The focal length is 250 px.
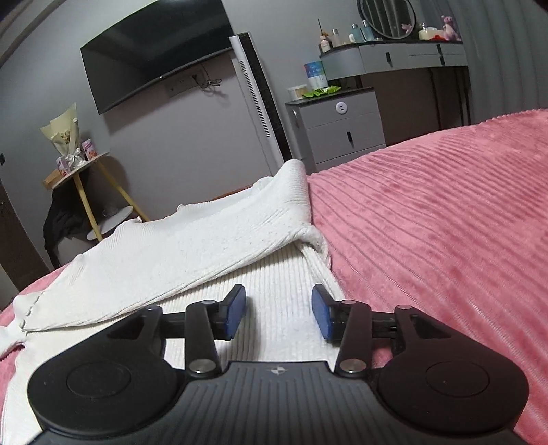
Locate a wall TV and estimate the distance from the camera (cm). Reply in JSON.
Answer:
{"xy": [154, 55], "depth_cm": 109.7}

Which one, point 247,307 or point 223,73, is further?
point 223,73

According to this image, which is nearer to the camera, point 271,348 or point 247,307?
point 271,348

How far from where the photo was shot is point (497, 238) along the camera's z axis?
12.9cm

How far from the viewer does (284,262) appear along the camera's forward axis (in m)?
0.188

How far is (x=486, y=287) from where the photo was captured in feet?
0.345

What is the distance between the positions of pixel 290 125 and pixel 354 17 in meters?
0.854

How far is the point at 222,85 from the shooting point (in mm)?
1357

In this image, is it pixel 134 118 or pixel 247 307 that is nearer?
pixel 247 307

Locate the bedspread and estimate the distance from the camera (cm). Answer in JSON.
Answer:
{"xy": [445, 223], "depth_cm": 16.2}

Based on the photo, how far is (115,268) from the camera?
0.844 ft

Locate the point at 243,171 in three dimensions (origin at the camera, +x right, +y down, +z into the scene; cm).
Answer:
(-23.6, -39.0, 164.6)

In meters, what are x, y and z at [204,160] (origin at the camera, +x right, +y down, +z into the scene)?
(-0.480, -0.459, 1.574)

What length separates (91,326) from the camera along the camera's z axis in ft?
0.559

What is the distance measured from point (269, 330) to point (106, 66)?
175.5cm

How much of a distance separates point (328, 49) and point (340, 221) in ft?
4.606

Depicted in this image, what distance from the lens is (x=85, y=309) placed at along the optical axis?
192mm

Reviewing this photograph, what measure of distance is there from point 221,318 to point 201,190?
1680mm

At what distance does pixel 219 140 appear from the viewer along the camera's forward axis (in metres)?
1.529
